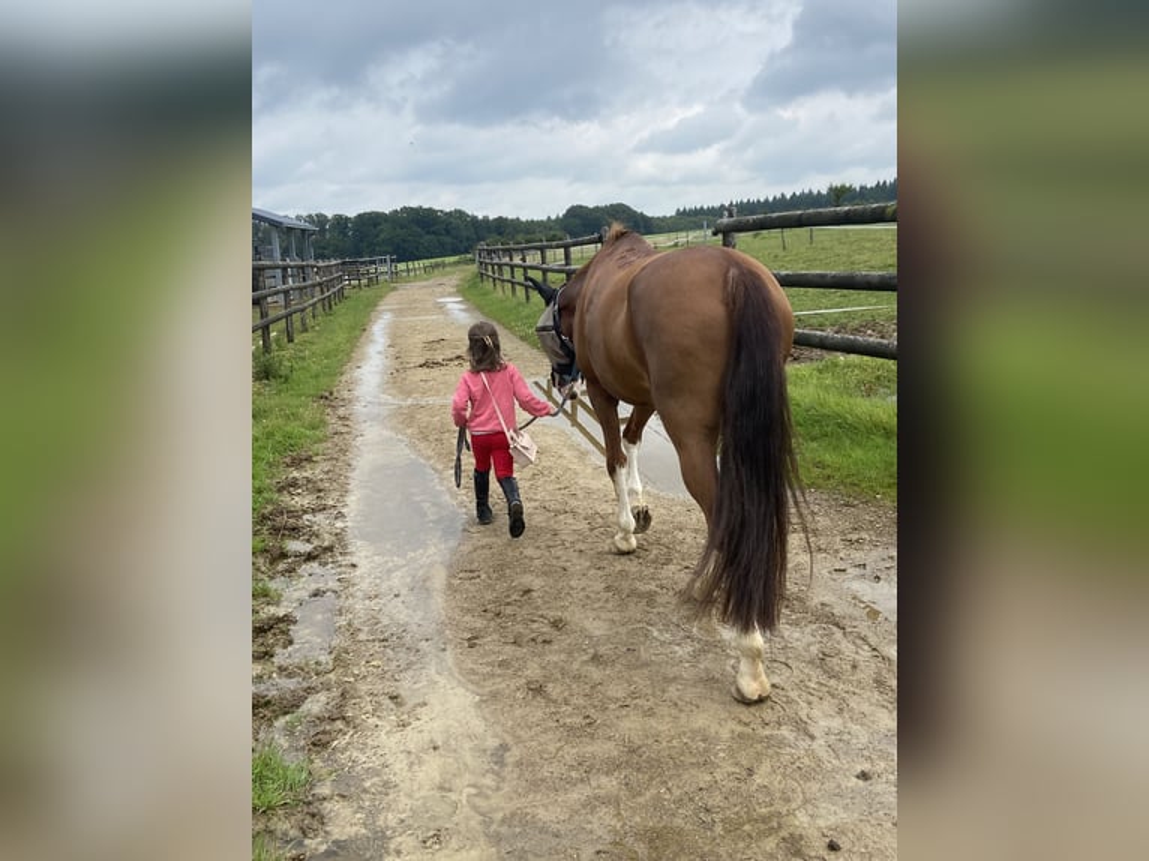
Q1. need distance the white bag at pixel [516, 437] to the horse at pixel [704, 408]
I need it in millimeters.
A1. Around 1583 millimeters.

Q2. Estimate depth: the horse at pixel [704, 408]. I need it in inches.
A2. 123.6 inches from the camera.

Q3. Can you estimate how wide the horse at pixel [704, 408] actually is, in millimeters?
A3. It measures about 659 millimeters.

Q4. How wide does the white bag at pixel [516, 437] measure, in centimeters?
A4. About 13.8 centimeters, judging by the image.

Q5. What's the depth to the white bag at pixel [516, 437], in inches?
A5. Its depth is about 178.5 inches.

